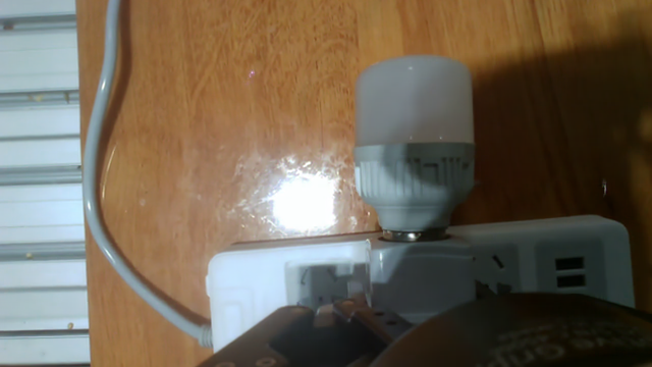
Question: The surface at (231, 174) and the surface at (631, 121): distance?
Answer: Close to 9.0 inches.

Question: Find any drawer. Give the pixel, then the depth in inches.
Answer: I don't see the drawer anywhere in the frame.

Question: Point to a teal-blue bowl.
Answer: I can't spot any teal-blue bowl.

